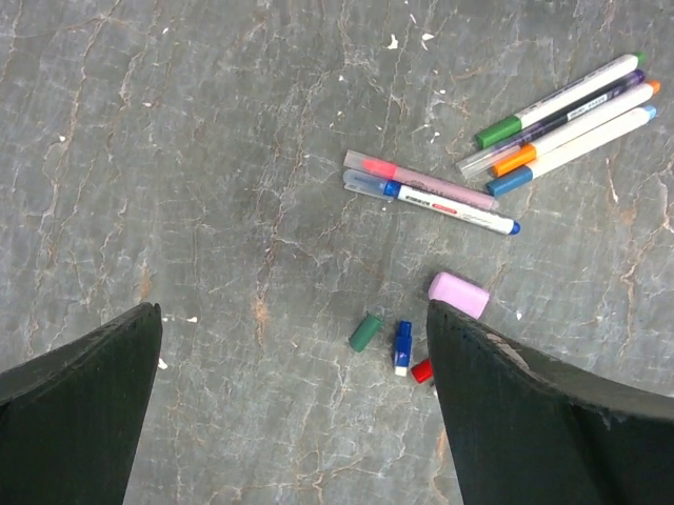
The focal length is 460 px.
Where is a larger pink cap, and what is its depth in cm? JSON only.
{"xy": [475, 295], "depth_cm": 33.1}
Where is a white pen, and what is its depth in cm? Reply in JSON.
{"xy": [363, 183], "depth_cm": 34.4}
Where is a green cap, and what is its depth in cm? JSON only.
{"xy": [370, 326], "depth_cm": 35.5}
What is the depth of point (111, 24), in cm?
36.3
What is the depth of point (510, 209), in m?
0.341
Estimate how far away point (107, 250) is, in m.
0.378
